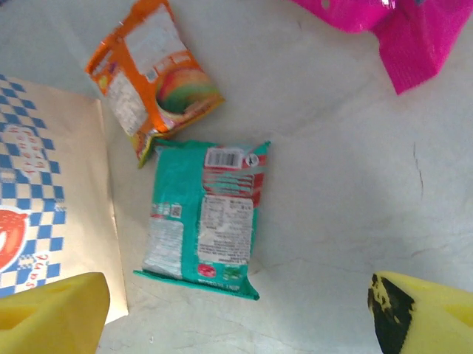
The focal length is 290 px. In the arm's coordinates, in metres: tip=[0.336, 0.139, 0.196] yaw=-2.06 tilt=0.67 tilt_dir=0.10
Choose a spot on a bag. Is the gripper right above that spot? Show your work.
Bag: at (58, 232)
Spot straight below the gripper: (319, 232)
Gap right in the image ≈ -0.207 m
Gap up in the image ≈ 0.003 m
Image right, in the arm's axes = (cos(yaw), sin(yaw)) = (cos(-2.06), sin(-2.06)) = (-0.470, -0.883)
Image up, in the arm's axes = (-sin(yaw), cos(yaw)) = (0.883, -0.470)
Move = gap right × image right + gap up × image up = -0.207 × (-0.470, -0.883) + 0.003 × (0.883, -0.470) = (0.100, 0.181) m
Goal = tip + move = (0.336, 0.139) + (0.100, 0.181) = (0.436, 0.320) m
Distance to move = √(0.100² + 0.181²) = 0.207 m
Lined up (within 0.02 m)? 0.207 ≥ 0.02, so no
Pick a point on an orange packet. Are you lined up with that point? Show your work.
Orange packet: at (153, 82)
Spot straight below the gripper: (319, 232)
Gap right in the image ≈ -0.150 m
Gap up in the image ≈ 0.148 m
Image right, in the arm's axes = (cos(yaw), sin(yaw)) = (cos(-2.06), sin(-2.06)) = (-0.470, -0.883)
Image up, in the arm's axes = (-sin(yaw), cos(yaw)) = (0.883, -0.470)
Move = gap right × image right + gap up × image up = -0.150 × (-0.470, -0.883) + 0.148 × (0.883, -0.470) = (0.201, 0.063) m
Goal = tip + move = (0.336, 0.139) + (0.201, 0.063) = (0.537, 0.202) m
Distance to move = √(0.201² + 0.063²) = 0.211 m
Lined up (within 0.02 m)? 0.211 ≥ 0.02, so no
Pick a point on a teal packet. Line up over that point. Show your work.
Teal packet: at (208, 182)
Spot straight below the gripper: (319, 232)
Gap right in the image ≈ -0.092 m
Gap up in the image ≈ 0.046 m
Image right, in the arm's axes = (cos(yaw), sin(yaw)) = (cos(-2.06), sin(-2.06)) = (-0.470, -0.883)
Image up, in the arm's axes = (-sin(yaw), cos(yaw)) = (0.883, -0.470)
Move = gap right × image right + gap up × image up = -0.092 × (-0.470, -0.883) + 0.046 × (0.883, -0.470) = (0.084, 0.060) m
Goal = tip + move = (0.336, 0.139) + (0.084, 0.060) = (0.420, 0.199) m
Distance to move = √(0.084² + 0.060²) = 0.103 m
Lined up to begin with (within 0.02 m)? 0.103 ≥ 0.02, so no
